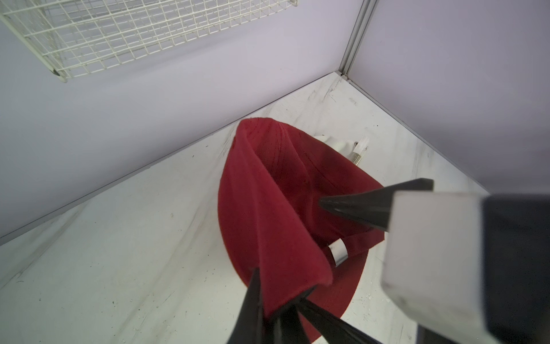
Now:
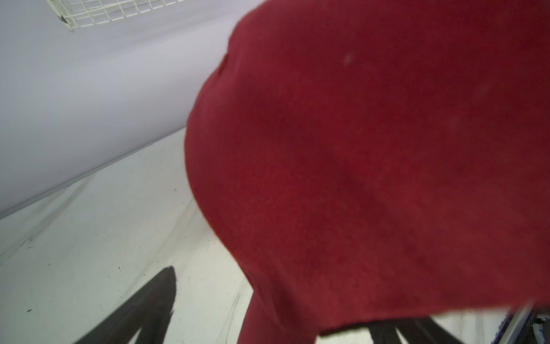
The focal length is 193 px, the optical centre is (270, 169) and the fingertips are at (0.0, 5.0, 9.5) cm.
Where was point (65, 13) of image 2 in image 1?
[57, 66]
